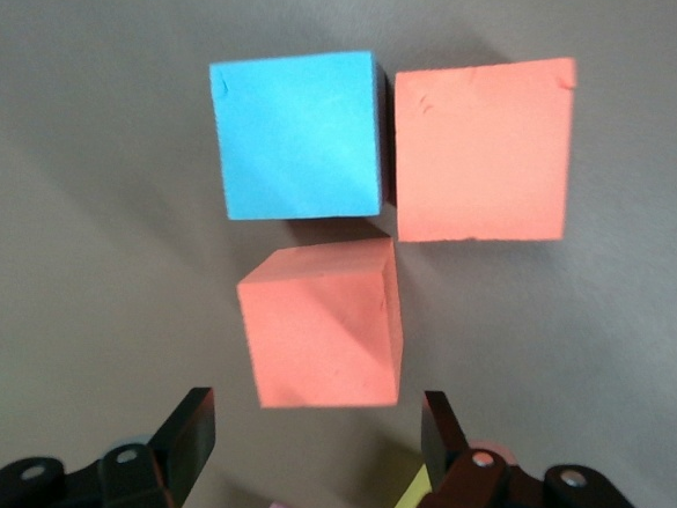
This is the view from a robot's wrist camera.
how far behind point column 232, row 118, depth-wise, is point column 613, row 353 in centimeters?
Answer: 5.8 centimetres
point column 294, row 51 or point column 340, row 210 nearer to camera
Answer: point column 340, row 210
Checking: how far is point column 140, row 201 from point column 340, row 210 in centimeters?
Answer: 13.8 centimetres
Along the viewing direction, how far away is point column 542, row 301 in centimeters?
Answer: 22.8 centimetres
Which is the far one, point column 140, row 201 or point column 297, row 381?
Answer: point column 140, row 201
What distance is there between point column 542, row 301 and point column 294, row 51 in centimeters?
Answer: 17.6 centimetres
